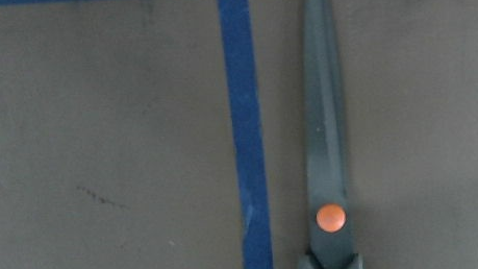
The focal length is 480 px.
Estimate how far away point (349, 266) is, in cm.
17.6
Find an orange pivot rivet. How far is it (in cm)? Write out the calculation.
Pixel: (330, 219)
Opposite edges: (331, 203), (331, 231)
Apparent size = 231 - 203 = 28 px
Actual size ≈ 1.0 cm
Depth = focal length · actual size / apparent size = 480 · 1.0 / 28 = 17.1 cm
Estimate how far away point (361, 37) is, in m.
0.163
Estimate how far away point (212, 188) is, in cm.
17.0
